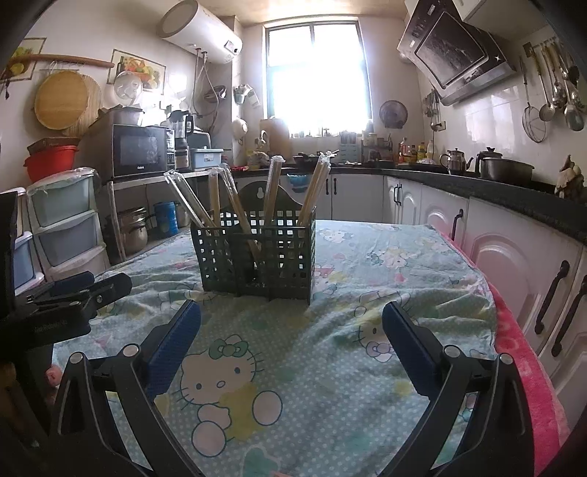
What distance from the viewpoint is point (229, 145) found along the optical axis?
1976 mm

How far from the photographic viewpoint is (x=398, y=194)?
1.20 m

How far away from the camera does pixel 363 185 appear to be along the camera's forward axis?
163.1 centimetres

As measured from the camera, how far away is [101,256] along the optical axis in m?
0.72

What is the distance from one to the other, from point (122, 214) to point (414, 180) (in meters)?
1.40

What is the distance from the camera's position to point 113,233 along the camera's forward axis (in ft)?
2.58

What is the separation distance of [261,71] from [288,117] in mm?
663

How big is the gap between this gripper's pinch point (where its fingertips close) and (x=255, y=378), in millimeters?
112

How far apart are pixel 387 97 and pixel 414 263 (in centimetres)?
217.8

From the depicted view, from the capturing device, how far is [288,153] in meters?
2.16

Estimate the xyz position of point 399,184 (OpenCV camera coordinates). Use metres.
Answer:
(0.629, -0.336, 1.173)

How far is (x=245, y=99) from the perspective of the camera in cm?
201.5

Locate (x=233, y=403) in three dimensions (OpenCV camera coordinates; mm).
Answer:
(-50, 139, 153)

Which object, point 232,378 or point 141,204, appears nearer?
point 232,378

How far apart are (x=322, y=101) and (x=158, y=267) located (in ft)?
7.69

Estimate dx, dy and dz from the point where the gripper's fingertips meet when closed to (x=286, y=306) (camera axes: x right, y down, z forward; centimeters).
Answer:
(-0.8, 5.1, 16.7)

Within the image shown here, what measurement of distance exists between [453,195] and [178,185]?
0.70 meters

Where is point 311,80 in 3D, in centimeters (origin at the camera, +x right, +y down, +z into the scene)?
(22.2, -176.2, 200.4)

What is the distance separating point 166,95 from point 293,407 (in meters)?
2.04

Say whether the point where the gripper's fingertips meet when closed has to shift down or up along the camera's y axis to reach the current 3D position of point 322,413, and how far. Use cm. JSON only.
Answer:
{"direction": "down", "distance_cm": 10.1}

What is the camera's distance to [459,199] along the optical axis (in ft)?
1.65

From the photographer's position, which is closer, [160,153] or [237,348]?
[237,348]

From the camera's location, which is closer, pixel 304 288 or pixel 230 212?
pixel 304 288

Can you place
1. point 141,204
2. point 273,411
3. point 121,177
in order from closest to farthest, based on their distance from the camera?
point 273,411 → point 121,177 → point 141,204

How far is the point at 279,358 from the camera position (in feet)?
0.68

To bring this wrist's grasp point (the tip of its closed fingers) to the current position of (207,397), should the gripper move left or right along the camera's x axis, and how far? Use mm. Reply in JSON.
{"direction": "left", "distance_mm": 76}

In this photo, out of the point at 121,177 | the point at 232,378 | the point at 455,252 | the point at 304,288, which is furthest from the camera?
the point at 121,177
